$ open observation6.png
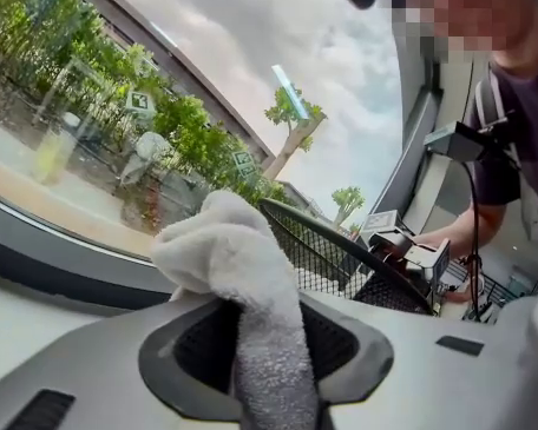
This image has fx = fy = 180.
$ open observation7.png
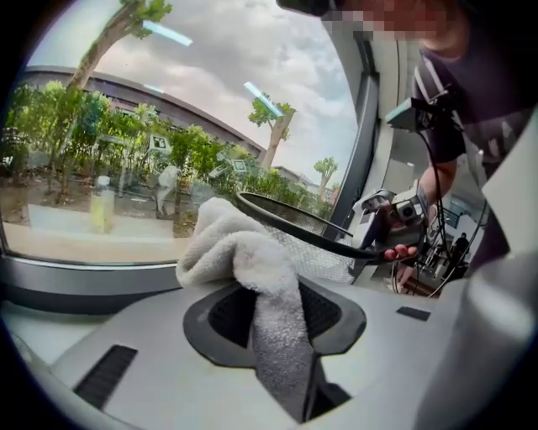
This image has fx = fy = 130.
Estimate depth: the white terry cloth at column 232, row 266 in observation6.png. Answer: 0.083 meters.
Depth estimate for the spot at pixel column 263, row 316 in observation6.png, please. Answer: 0.080 meters.
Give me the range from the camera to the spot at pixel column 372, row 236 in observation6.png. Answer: 0.273 meters.
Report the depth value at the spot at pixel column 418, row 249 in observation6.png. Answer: 0.222 meters.
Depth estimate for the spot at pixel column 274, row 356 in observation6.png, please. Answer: 0.075 meters.
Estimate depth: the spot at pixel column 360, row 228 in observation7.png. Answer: 0.186 meters.
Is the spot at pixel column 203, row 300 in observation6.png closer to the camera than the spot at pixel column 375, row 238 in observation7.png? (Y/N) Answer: Y.
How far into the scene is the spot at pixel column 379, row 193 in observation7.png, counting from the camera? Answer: 0.200 meters.
